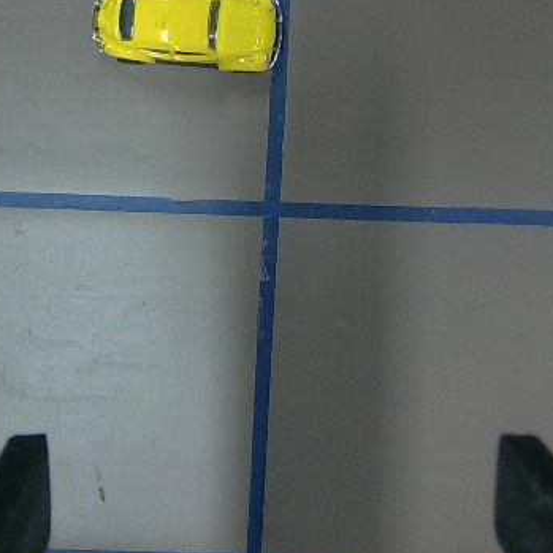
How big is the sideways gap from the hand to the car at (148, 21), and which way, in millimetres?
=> left 48
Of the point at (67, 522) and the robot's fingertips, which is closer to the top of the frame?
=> the robot's fingertips
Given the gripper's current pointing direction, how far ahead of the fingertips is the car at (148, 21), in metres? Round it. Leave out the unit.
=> 0.27
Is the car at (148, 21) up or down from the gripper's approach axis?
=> up
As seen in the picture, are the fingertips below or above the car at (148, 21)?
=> below
